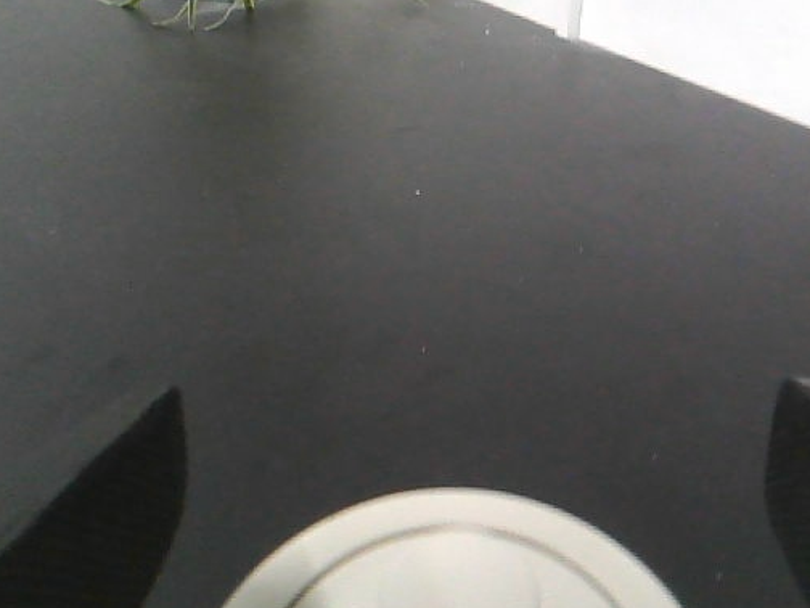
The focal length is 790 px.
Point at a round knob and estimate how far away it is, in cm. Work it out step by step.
Location: (460, 589)
Edges: (381, 591), (537, 591)
Apparent span = 537 - 381 = 156 px
Real span: about 2.6 cm
Distance = focal length * real span / apparent span = 790 * 2.6 / 156 = 13.2 cm
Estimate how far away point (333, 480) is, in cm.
26.7
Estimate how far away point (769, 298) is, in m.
0.395
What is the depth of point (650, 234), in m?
0.453
